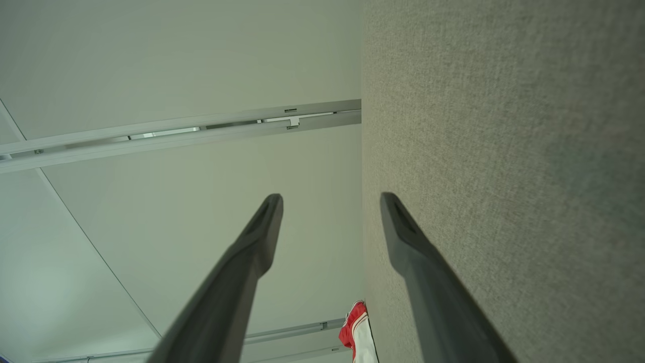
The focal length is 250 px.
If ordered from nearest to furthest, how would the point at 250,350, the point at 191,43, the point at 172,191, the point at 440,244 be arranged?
1. the point at 440,244
2. the point at 191,43
3. the point at 172,191
4. the point at 250,350

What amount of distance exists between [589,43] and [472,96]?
5.5 cm

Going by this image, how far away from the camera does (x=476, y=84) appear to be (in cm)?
12.8

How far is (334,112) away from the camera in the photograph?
2.153 ft

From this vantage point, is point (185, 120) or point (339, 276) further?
point (339, 276)

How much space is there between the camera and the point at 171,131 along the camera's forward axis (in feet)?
2.004

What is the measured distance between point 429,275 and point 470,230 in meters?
0.102

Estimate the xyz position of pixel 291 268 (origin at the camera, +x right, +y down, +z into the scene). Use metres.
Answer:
(-0.108, 0.312, 0.872)

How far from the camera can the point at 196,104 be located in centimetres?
59.4

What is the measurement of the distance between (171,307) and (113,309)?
18.6cm

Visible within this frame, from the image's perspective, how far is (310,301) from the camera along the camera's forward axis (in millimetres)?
955

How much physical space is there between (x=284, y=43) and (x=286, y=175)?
336 mm

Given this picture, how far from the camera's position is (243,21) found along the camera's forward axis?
20.83 inches

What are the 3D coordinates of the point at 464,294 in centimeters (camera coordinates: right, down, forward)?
(3.6, 2.9, 6.3)

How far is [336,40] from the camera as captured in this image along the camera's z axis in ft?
1.887

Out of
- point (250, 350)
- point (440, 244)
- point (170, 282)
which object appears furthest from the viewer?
point (250, 350)

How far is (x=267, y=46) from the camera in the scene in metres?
0.560

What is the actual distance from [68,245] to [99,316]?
316 millimetres

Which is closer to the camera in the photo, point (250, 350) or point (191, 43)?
point (191, 43)

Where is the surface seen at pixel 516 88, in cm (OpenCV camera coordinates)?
(8.5, -4.0, 10.6)

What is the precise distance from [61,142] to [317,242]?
0.733 metres

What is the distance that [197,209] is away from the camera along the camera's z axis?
0.716m

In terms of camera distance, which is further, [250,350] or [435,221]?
[250,350]
